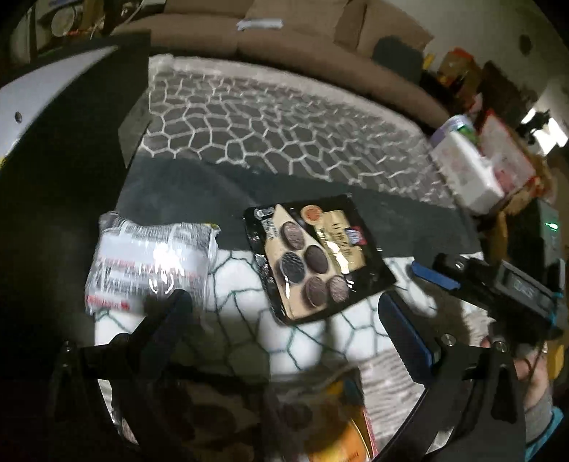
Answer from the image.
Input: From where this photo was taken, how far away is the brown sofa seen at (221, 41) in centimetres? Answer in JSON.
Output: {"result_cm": 61.6}
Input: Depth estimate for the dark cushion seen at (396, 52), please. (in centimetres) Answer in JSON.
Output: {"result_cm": 94.3}
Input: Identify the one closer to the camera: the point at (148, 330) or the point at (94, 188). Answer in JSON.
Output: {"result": "point at (148, 330)"}
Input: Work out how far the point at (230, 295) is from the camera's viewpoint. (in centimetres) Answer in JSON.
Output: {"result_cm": 15.3}
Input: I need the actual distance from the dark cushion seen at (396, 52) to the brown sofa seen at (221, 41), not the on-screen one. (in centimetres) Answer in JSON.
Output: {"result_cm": 109.4}
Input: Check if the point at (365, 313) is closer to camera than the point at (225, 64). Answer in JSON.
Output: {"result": true}
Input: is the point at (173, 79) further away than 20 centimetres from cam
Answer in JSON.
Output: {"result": true}
